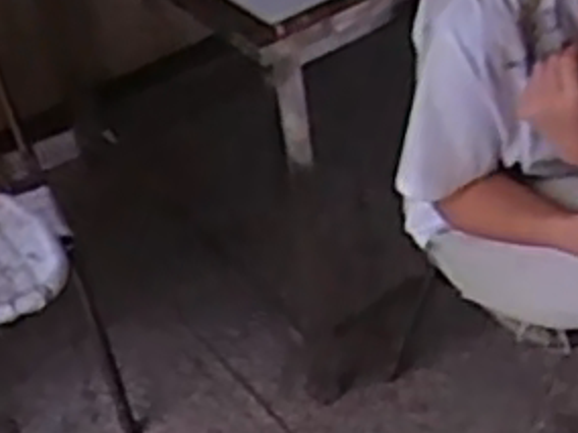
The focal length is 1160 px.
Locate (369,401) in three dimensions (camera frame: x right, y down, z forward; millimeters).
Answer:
(125, 288, 1825)

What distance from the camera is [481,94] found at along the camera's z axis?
1179 mm

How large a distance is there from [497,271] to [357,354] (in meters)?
0.500

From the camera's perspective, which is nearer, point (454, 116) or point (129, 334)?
point (454, 116)

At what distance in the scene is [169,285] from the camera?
7.340 feet

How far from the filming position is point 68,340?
1964 mm

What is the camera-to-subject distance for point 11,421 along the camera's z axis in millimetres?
1869

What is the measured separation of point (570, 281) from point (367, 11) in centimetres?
41.2

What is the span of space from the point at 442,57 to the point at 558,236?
0.217 metres

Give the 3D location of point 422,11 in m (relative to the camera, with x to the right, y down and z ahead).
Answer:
(0.151, -0.234, 1.317)

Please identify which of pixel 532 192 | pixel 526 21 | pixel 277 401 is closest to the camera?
pixel 526 21

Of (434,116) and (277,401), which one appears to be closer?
(434,116)

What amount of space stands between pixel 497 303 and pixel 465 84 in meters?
0.383

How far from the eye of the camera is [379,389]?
183.3cm

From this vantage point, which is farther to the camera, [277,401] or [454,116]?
[277,401]

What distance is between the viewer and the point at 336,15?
142.8 cm

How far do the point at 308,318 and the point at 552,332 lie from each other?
536 mm

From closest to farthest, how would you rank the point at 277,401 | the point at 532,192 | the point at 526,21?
the point at 526,21 → the point at 532,192 → the point at 277,401

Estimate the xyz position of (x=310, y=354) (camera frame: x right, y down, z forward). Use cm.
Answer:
(3.4, 21.9, 185.6)

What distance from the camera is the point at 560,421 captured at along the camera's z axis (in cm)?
173.8

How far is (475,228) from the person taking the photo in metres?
1.325

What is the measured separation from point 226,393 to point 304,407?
0.132 metres

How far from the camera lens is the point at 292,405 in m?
1.822
